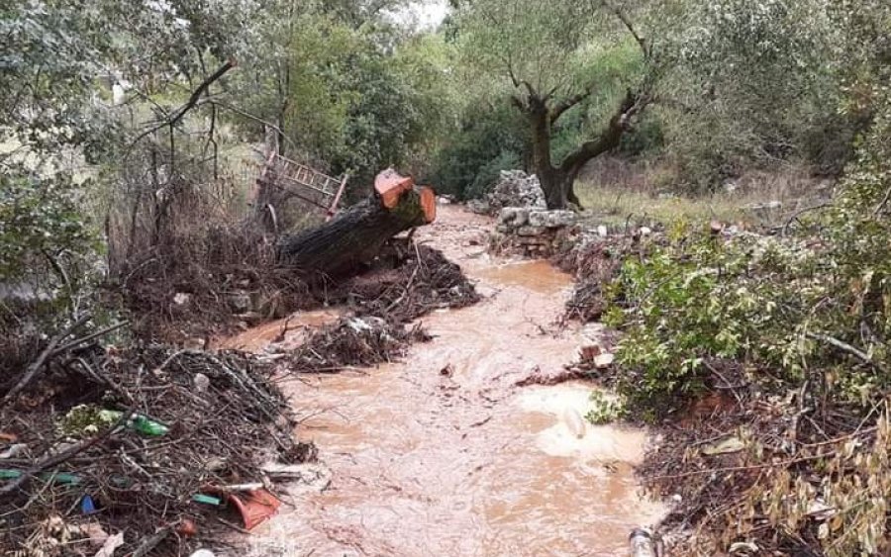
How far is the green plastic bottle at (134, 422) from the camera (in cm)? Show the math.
Edges: (98, 412), (169, 430)
Real size ≈ 38.5 cm
Size in pixels = sqrt((169 - 98)^2 + (430 - 412)^2) = 73 px
Focal length ≈ 630 px
Depth = focal length * real size / size in pixels = 630 * 38.5 / 73 = 332.3 cm
